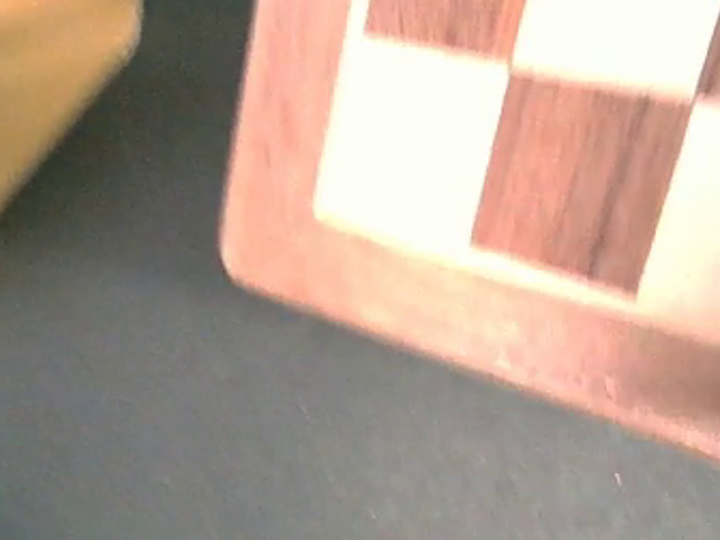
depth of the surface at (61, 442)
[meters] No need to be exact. roughly 0.25 m
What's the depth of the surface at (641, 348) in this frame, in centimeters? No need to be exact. roughly 13 cm
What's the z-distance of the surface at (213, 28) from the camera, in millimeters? roughly 204 mm
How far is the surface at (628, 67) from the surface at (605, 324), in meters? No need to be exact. roughly 0.04 m
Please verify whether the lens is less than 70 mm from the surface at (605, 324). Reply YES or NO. NO
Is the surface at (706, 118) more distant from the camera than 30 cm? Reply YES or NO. NO
